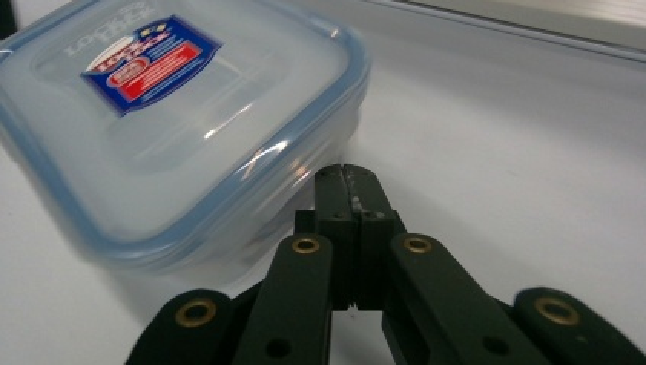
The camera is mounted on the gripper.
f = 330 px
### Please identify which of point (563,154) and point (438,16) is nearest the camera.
Point (563,154).

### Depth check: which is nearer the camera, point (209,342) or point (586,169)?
Closer: point (209,342)

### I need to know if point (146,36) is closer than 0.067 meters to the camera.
No.

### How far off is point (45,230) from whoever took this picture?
The depth is 0.144 meters.

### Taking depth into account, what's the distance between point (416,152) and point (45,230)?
roughly 0.162 meters

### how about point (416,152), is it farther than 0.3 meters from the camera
No.

